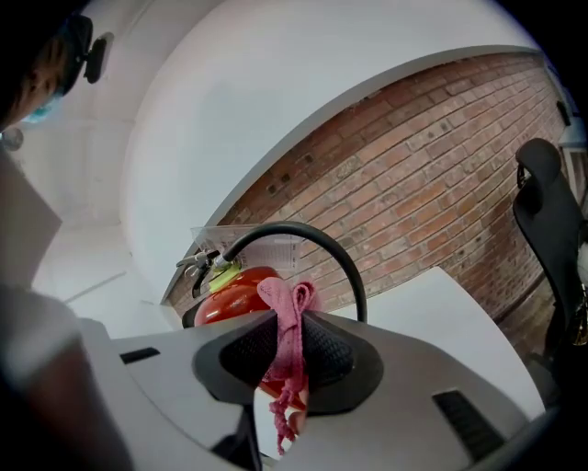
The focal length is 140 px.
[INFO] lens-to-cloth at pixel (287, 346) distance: 9.5 centimetres
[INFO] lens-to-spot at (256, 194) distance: 61.2 centimetres
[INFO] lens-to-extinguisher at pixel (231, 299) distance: 13.2 centimetres
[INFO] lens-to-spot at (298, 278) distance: 65.7 centimetres
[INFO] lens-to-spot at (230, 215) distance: 70.3 centimetres
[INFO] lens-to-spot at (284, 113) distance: 34.1 centimetres
